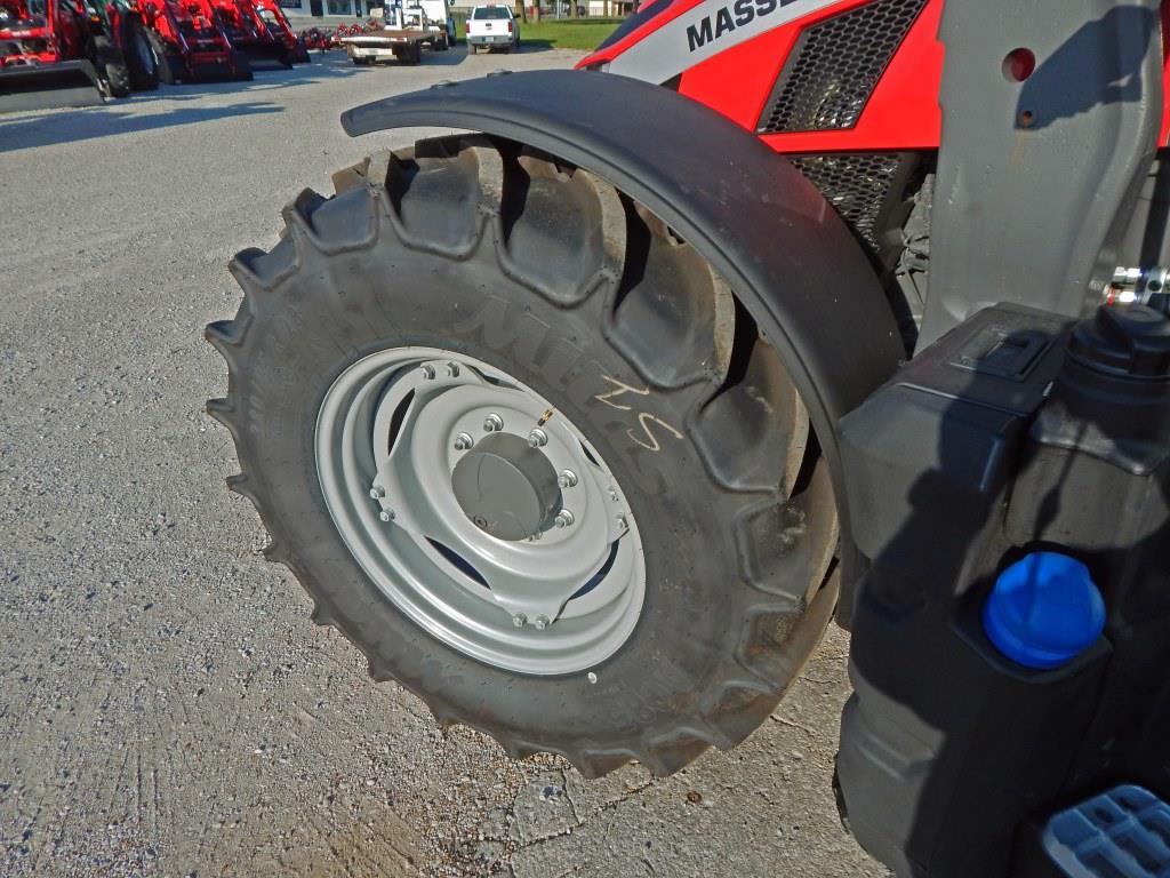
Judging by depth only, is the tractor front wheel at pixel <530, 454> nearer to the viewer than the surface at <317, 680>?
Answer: yes
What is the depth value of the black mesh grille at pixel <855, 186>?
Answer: 2.36 meters
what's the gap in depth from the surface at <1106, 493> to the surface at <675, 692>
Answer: 0.63 meters
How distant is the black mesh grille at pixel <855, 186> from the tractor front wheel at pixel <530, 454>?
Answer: 0.85 meters
